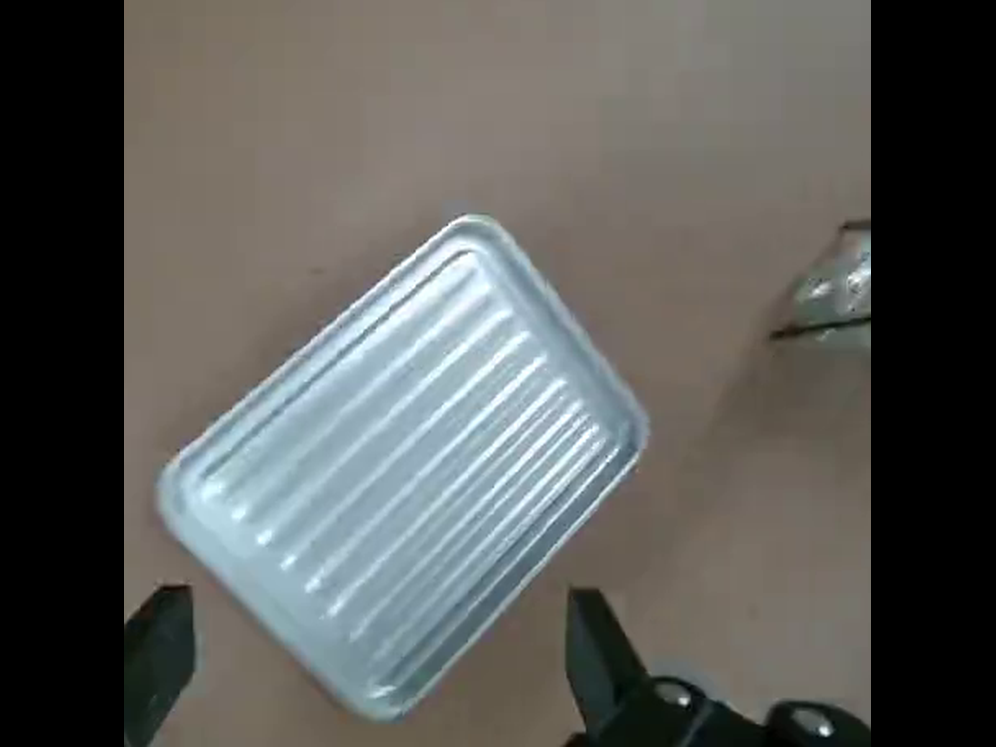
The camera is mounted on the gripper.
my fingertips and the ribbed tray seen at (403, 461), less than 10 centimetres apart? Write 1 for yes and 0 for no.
0

